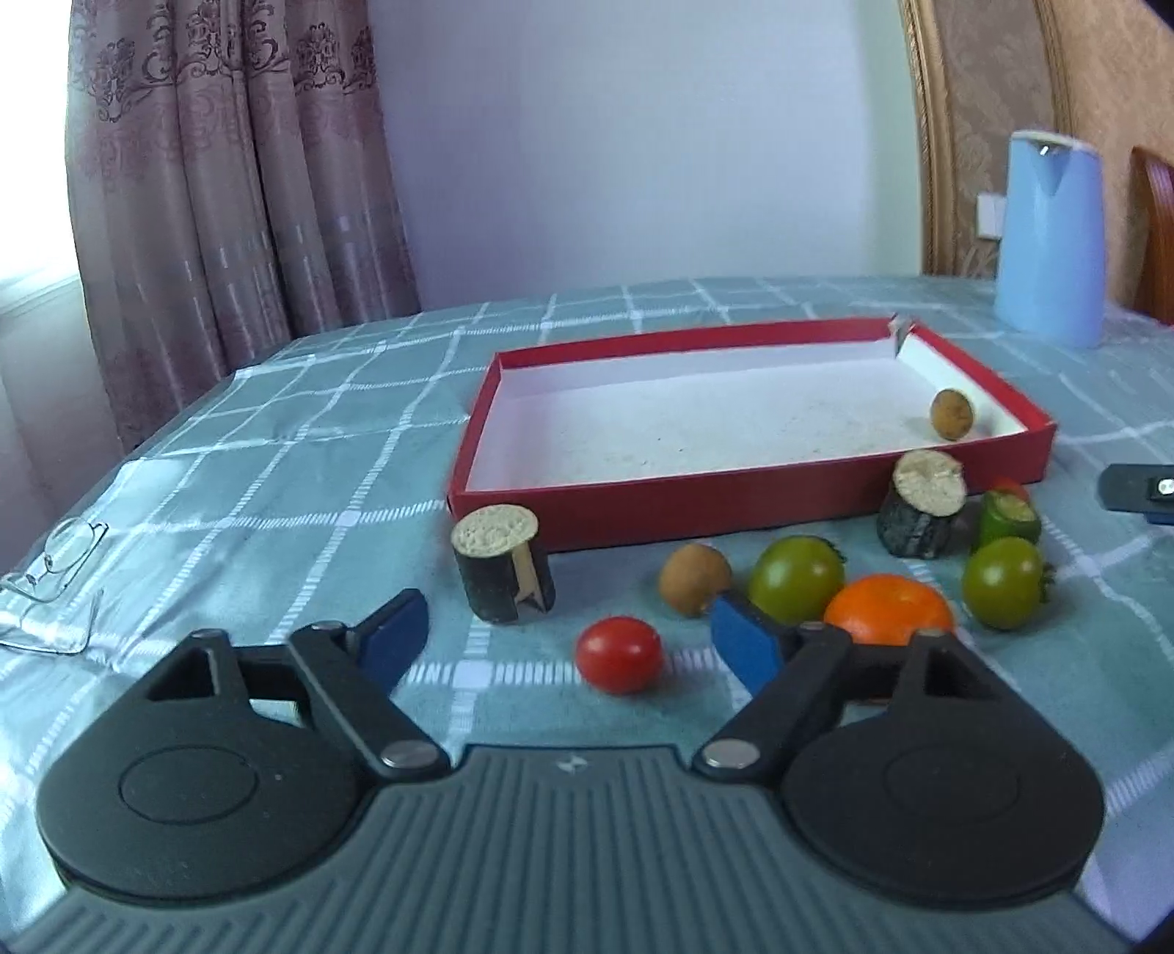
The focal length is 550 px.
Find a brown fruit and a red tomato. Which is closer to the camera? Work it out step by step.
Brown fruit: at (694, 578), depth ≈ 18.5 cm
Red tomato: at (618, 655), depth ≈ 16.0 cm
Depths: 16.0 < 18.5
Closer: red tomato
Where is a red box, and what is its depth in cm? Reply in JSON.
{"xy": [646, 507], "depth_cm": 21.8}
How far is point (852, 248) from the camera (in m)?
1.01
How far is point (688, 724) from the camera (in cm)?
15.1
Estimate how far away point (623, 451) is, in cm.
29.9
